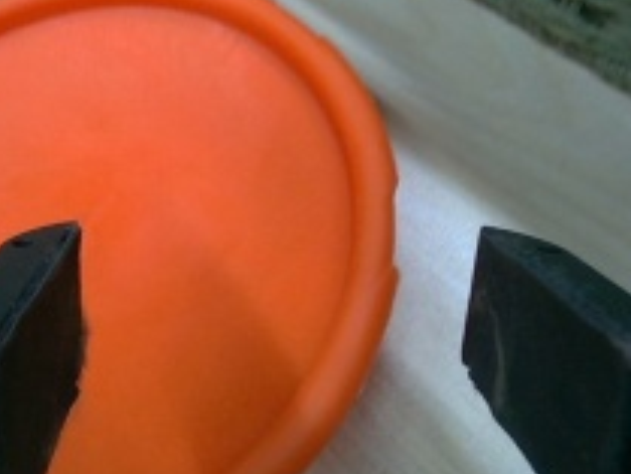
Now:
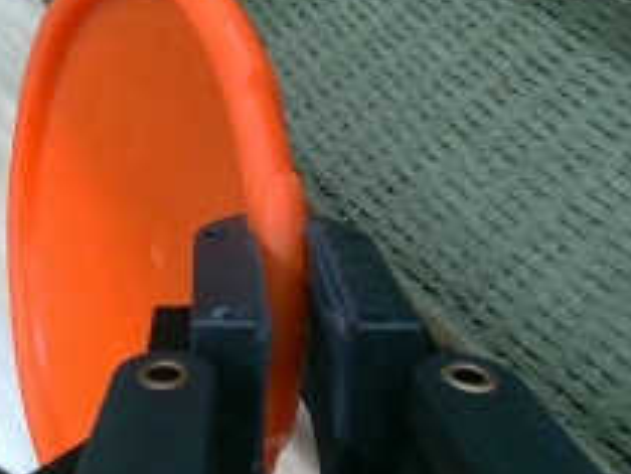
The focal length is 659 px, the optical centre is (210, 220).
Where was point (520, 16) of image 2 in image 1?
out of view
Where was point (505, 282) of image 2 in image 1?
out of view
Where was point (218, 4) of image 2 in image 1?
moved
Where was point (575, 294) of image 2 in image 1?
out of view
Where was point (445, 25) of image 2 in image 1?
out of view
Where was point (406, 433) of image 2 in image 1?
on the gripper
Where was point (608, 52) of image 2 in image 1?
out of view
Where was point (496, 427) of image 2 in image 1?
on the gripper
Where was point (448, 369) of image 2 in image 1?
on the gripper
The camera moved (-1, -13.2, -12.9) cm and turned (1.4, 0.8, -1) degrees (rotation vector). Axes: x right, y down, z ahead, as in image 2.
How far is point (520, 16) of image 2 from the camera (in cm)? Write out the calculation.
Match in image 1: out of view, so can't triangulate
Depth ≈ 38.4 cm
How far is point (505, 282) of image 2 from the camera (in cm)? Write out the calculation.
Match in image 1: out of view, so can't triangulate
Depth ≈ 31.0 cm
